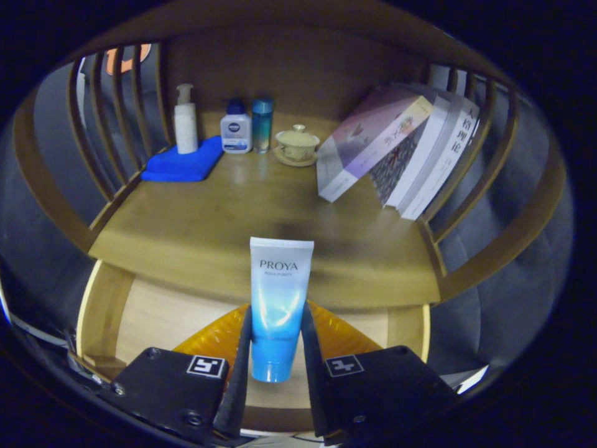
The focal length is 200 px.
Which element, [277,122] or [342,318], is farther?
[277,122]

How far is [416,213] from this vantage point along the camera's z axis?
30.9 centimetres

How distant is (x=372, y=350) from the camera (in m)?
0.070

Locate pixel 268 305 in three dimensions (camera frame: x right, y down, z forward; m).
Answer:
(-0.018, 0.061, 0.118)

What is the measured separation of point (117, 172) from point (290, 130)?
0.334 metres

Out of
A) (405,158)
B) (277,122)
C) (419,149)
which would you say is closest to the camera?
(419,149)

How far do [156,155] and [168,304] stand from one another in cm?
33.0

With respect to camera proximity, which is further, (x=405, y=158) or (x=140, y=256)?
(x=405, y=158)

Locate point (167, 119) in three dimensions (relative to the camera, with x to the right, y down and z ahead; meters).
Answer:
(-0.280, -0.271, 0.309)

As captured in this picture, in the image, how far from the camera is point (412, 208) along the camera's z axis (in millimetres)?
303

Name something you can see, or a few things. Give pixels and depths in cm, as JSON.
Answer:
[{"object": "tube", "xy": [279, 298], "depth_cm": 12.0}]

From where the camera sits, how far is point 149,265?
194 millimetres

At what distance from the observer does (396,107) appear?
0.193 m

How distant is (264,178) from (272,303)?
27.4 centimetres

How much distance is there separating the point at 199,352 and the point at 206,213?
0.784 feet

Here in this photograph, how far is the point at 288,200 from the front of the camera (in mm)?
309

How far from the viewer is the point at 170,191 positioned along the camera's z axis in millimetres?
290

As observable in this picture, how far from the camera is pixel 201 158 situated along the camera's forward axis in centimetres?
32.9
